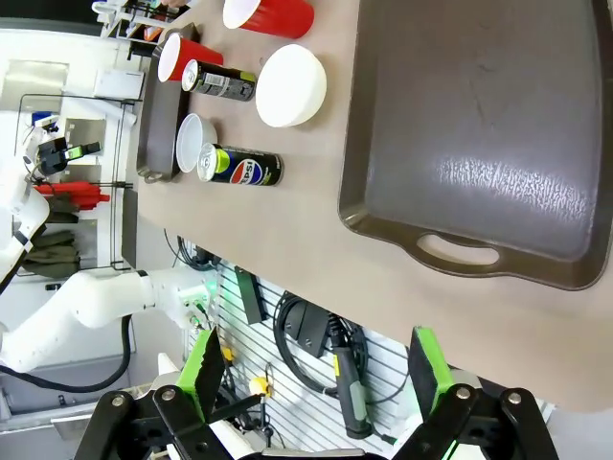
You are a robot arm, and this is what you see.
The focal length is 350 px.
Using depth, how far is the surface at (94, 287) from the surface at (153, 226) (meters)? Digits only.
2.905
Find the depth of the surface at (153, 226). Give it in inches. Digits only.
133.9
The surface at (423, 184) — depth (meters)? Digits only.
0.347
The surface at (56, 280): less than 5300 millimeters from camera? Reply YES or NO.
YES
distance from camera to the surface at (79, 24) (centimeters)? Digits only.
294.5
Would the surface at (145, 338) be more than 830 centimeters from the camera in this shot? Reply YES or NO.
NO
